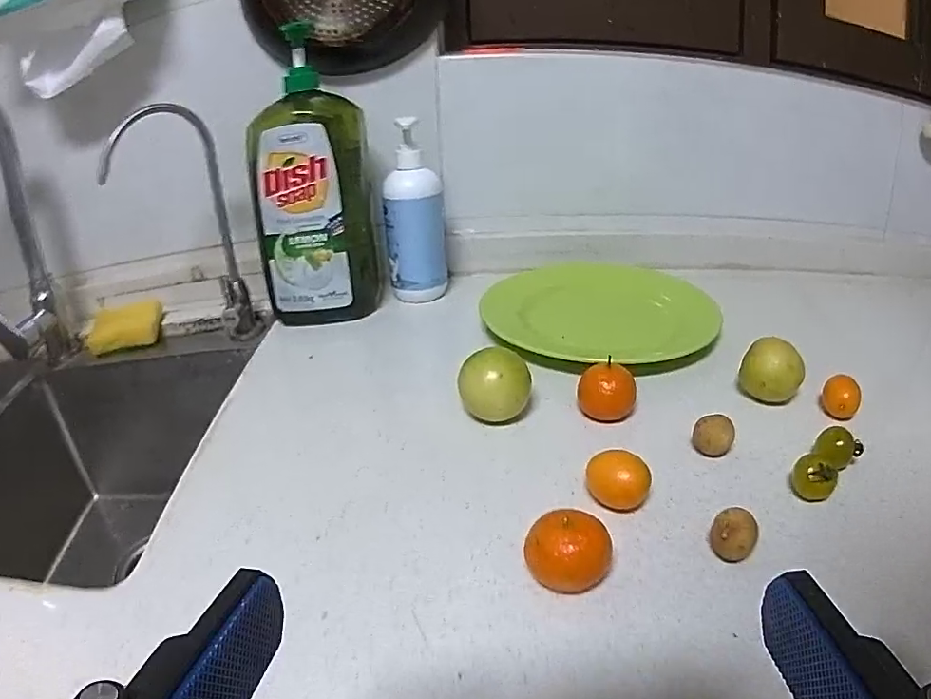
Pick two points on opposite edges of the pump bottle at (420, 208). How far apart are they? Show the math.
Real span ≈ 5.9 cm
Opposite edges: (383, 212), (444, 207)
Span in the image = √((444 − 383)² + (212 − 207)²) = 61 px
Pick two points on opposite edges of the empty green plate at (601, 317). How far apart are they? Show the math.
Real span ≈ 22.0 cm
Opposite edges: (478, 307), (723, 322)
Span in the image = √((723 − 478)² + (322 − 307)²) = 245 px
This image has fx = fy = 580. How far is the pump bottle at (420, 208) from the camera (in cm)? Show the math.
Depth = focal length × real span ÷ span in the image = 580 × 5.9 ÷ 61 = 56.1 cm
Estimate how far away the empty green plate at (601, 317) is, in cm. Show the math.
Depth = focal length × real span ÷ span in the image = 580 × 22.0 ÷ 245 = 52.1 cm
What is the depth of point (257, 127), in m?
0.439
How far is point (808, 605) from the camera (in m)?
0.093
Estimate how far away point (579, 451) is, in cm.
37.3
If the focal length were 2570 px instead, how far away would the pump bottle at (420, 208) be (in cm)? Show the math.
Depth = focal length × real span ÷ span in the image = 2570 × 5.9 ÷ 61 = 248.6 cm
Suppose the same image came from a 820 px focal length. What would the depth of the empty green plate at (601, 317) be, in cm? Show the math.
Depth = focal length × real span ÷ span in the image = 820 × 22.0 ÷ 245 = 73.6 cm
